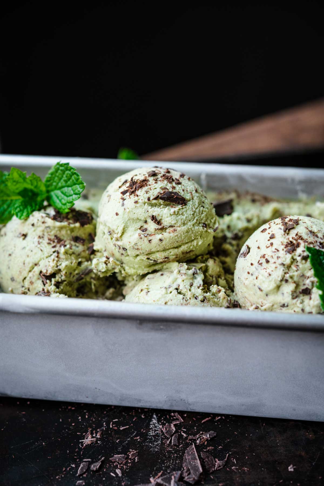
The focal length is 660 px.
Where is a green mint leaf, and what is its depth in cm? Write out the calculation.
Position in the image: (63, 186)
Endpoints: (62, 212), (64, 162)
Size in pixels = sqrt((64 - 62)^2 + (212 - 162)^2) = 50 px
Real size: about 2.2 cm
Depth = focal length * real size / size in pixels = 660 * 2.2 / 50 = 29.0 cm
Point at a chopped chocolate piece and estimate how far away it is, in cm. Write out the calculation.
Position in the image: (193, 462)
Endpoints: (190, 445), (198, 479)
Size in pixels = sqrt((198 - 190)^2 + (479 - 445)^2) = 35 px
Real size: about 1.3 cm
Depth = focal length * real size / size in pixels = 660 * 1.3 / 35 = 24.5 cm
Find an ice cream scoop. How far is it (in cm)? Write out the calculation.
Position in the image: (152, 220)
Endpoints: (96, 239), (211, 203)
Size in pixels = sqrt((211 - 96)^2 + (239 - 203)^2) = 121 px
Real size: about 5.1 cm
Depth = focal length * real size / size in pixels = 660 * 5.1 / 121 = 27.8 cm
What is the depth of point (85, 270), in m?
0.292
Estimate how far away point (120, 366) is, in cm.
26.3
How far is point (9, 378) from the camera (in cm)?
27.4
